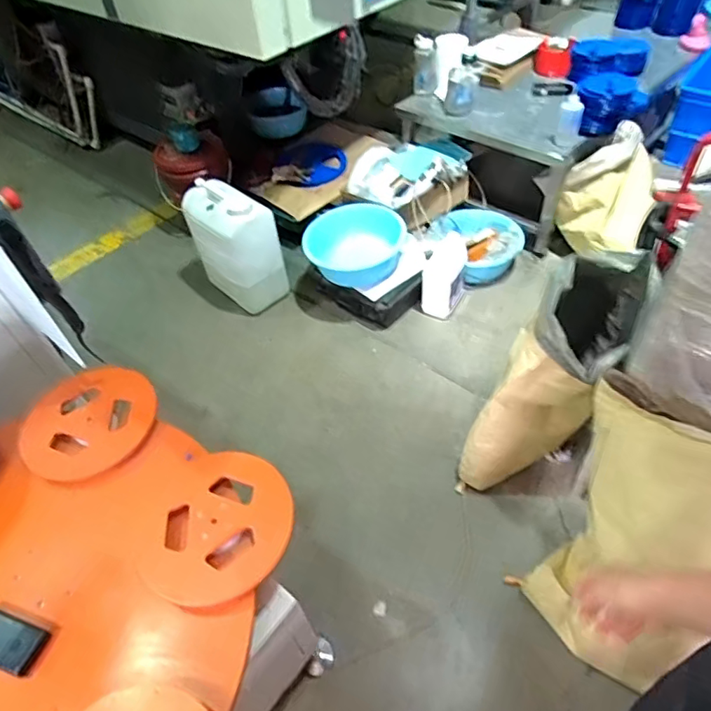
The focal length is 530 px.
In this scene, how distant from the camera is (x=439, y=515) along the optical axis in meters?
1.41

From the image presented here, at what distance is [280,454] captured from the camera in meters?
1.53

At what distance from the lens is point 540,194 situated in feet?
6.14

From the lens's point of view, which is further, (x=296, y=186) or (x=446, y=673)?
(x=296, y=186)

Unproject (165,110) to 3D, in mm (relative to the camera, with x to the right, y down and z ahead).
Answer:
(-798, -1031, 2218)

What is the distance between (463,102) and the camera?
1839mm

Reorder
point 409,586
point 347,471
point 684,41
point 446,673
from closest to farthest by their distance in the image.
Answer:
point 446,673, point 409,586, point 347,471, point 684,41

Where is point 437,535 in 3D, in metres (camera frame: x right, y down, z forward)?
(0.213, 0.469, 1.374)

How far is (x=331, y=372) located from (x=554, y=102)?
1158 millimetres

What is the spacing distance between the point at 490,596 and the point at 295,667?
1.559 ft

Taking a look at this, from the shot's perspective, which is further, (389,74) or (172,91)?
(389,74)

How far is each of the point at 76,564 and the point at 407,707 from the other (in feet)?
2.44

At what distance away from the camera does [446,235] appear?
1895 mm

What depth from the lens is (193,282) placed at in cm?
203.5

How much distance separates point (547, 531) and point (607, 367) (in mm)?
527

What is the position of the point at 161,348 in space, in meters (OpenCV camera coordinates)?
(-0.678, -0.026, 1.844)

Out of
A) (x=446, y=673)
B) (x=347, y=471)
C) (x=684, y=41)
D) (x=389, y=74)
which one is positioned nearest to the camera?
(x=446, y=673)

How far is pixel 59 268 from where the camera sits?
209.6 centimetres

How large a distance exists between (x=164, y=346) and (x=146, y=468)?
0.94 meters

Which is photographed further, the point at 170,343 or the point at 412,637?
the point at 170,343

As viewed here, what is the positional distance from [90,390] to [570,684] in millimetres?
1180

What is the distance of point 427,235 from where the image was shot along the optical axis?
187.1 centimetres

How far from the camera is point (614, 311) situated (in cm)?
127.9
